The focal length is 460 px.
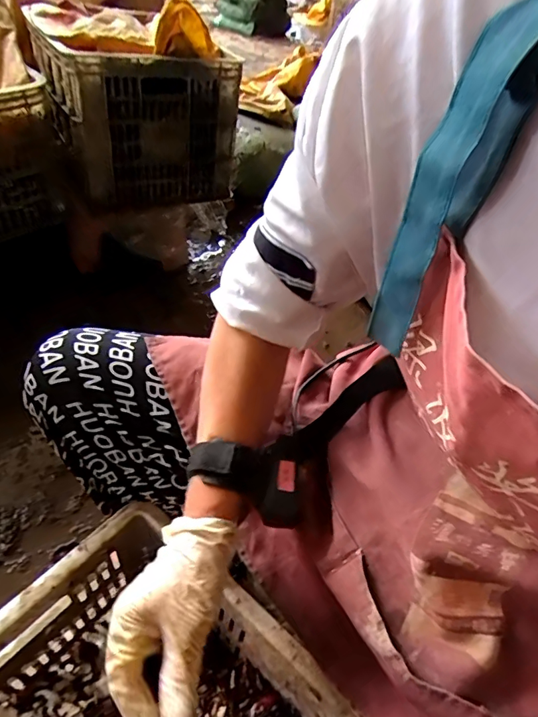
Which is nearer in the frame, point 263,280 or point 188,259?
point 263,280

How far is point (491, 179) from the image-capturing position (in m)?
0.193

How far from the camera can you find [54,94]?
87.5 cm

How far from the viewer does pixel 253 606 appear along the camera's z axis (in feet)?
1.407

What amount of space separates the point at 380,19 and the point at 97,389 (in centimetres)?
36.7

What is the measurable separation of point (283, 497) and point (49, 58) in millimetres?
893

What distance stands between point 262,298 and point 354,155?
0.427 ft

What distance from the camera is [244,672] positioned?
18.61 inches

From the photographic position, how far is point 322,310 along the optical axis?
1.165ft

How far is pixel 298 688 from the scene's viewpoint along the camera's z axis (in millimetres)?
417

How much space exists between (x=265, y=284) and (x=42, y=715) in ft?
1.596

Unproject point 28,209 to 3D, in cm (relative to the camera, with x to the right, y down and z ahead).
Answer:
(-52.3, -32.5, 98.6)

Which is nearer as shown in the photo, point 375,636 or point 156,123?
point 375,636

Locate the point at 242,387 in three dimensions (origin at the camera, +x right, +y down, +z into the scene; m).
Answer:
(-0.021, 0.022, 0.358)

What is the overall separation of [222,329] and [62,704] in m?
0.436

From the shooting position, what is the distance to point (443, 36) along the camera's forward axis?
0.193 meters

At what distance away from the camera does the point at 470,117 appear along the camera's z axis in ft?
0.593

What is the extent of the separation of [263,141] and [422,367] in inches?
53.57

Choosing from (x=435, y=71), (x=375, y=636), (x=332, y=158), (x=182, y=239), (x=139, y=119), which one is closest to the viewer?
(x=435, y=71)

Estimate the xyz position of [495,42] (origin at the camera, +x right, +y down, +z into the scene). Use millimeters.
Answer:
(84, -118, 170)

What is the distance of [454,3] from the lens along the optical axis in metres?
0.185

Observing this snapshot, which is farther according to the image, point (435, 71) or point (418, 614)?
point (418, 614)

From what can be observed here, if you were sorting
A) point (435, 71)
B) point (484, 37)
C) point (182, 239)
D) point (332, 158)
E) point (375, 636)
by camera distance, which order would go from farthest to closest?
point (182, 239)
point (375, 636)
point (332, 158)
point (435, 71)
point (484, 37)
